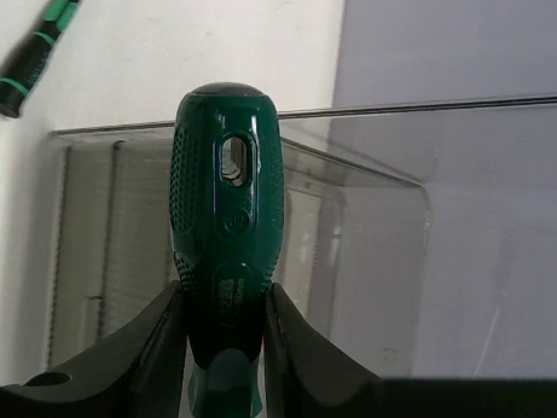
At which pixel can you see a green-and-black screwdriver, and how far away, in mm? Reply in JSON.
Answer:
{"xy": [226, 214], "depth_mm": 117}

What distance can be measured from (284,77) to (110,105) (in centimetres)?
20.6

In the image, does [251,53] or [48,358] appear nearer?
[48,358]

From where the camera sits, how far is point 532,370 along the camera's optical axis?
1.325 feet

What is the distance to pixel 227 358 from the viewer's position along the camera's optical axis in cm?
12.6

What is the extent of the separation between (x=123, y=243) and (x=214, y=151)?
0.153 m

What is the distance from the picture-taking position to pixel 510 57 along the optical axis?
45.0cm

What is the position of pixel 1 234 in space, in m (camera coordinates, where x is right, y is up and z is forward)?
(-0.156, -0.014, 0.256)

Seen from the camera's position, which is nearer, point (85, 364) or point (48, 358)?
point (85, 364)

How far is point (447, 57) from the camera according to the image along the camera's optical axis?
48.5cm

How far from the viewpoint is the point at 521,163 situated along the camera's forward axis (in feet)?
1.415

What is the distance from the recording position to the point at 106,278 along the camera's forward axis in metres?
0.257

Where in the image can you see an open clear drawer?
[367, 244]

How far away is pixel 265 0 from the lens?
0.440 metres

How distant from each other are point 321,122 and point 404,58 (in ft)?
0.347

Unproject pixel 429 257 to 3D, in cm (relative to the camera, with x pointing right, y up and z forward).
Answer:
(14.7, -4.8, 47.1)

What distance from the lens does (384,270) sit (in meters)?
0.493

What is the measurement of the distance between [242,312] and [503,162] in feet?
1.269

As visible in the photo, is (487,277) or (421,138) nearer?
(487,277)
